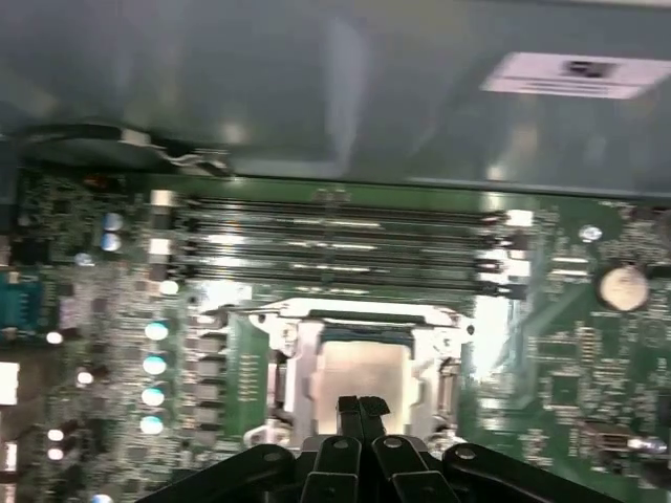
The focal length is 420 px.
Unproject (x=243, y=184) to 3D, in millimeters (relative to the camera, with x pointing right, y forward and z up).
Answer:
(-40, 187, 32)

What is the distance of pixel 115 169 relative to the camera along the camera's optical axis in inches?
7.33

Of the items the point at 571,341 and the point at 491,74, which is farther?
the point at 571,341

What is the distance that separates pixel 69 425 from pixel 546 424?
21.4 cm

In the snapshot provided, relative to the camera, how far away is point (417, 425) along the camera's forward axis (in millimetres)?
181

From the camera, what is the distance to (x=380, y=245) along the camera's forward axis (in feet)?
0.611

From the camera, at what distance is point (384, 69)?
8.3cm

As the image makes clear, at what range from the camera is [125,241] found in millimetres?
187

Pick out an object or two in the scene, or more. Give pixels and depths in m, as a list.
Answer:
- cpu (363,369): 0.180 m

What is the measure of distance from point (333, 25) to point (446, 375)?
153mm

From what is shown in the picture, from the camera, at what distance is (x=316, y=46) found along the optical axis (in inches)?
3.05

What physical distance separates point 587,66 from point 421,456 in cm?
9.6

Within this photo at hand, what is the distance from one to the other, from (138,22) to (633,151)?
5.34 inches

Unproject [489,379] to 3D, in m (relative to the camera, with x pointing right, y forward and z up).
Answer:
(0.071, 0.188, -0.056)

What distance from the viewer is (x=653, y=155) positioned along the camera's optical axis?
0.126m

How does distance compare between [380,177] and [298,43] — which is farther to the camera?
[380,177]

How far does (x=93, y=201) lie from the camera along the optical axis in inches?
7.42

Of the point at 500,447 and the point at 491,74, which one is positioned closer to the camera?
the point at 491,74
